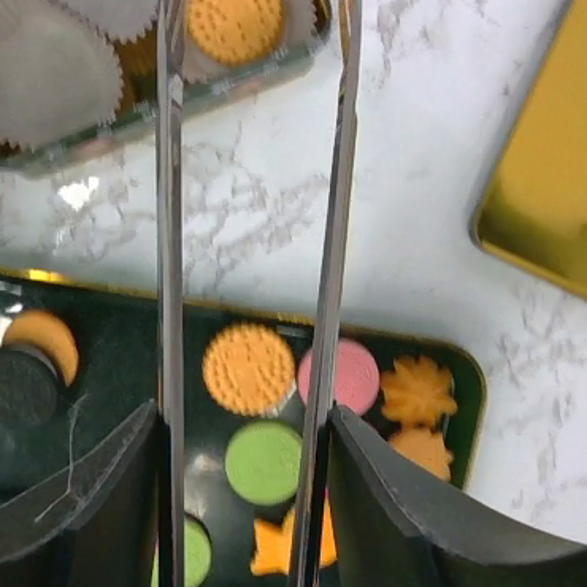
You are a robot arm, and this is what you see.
Input: Seen from the camera, does reaching the round orange cookie @ [248, 367] from its right put the hand between the orange shaped cookie @ [418, 387] and the round orange cookie @ [248, 367]?
Output: yes
Input: If a tool must reach the orange shaped cookie @ [418, 387] from the side not facing the round orange cookie @ [248, 367], is that right or left, from the camera's view?
Output: right
